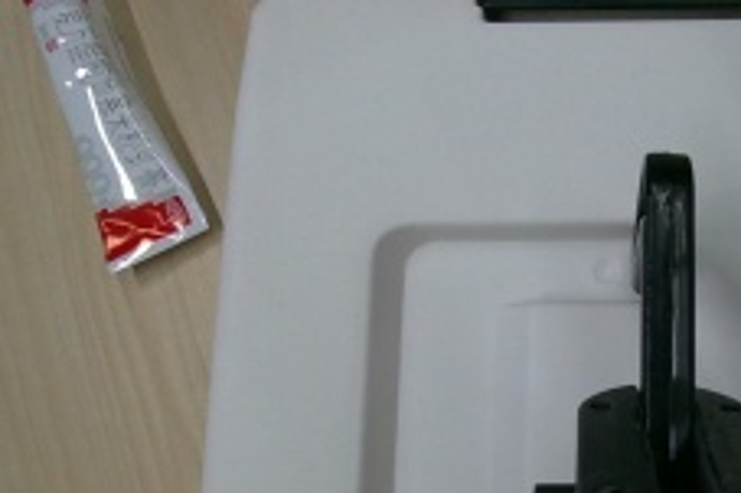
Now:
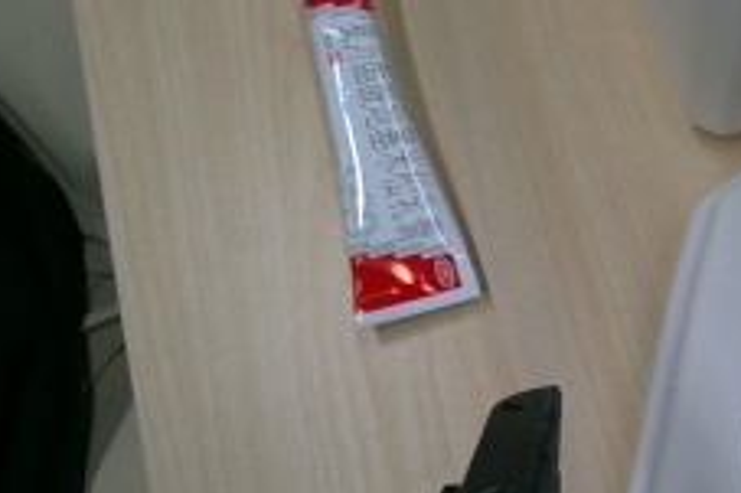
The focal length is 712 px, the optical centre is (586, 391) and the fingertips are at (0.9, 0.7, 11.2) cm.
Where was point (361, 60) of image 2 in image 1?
[74, 43]
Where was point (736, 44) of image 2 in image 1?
out of view
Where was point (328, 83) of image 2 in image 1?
[51, 69]
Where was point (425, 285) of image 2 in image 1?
[162, 227]
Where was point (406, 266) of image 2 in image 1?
[142, 213]
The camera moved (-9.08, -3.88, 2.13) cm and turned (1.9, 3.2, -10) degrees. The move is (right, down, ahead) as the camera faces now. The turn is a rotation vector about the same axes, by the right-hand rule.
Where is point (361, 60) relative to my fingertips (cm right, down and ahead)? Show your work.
Same point in image 1: (74, 43)
Lens distortion: small
Without the rotation = (74, 43) rotated by (-1.9, -3.2, 10) degrees = (90, -30)
Parallax in x = 90 - 361 = -271 px
Pixels from centre = 90 - 586 = -496 px
Depth = (focal length * move right - pixels from centre * move ahead) / parallax = (712 * (-9.08) - (-496) * 2.13) / (-271) = (-6464.96 - (-1056.48)) / (-271) = -5408.48 / (-271) = 20.0 cm
Right of the camera = (x - centre x) * depth / focal length = (361 - 586) * 20.0 / 712 = -6.3 cm
Down from the camera = (y - centre y) * depth / focal length = (60 - 391) * 20.0 / 712 = -9.3 cm
Offset = (right, down, depth) - fingertips = (-6.3, -9.3, 20.0) - (0.9, 0.7, 11.2) = (-7.2, -10.0, 8.8) cm
If I closed now, would that point be between the fingertips? no
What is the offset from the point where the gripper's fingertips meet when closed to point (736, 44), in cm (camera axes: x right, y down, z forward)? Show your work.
Same point in image 1: out of view, so can't triangulate
Depth ~ 15.7 cm
Right of the camera = (x - centre x) * depth / focal length = (736 - 586) * 15.7 / 712 = 3.3 cm
Down from the camera = (y - centre y) * depth / focal length = (44 - 391) * 15.7 / 712 = -7.7 cm
Offset = (right, down, depth) - fingertips = (3.3, -7.7, 15.7) - (0.9, 0.7, 11.2) = (2.4, -8.4, 4.5) cm
If I closed now, would that point be between the fingertips? no
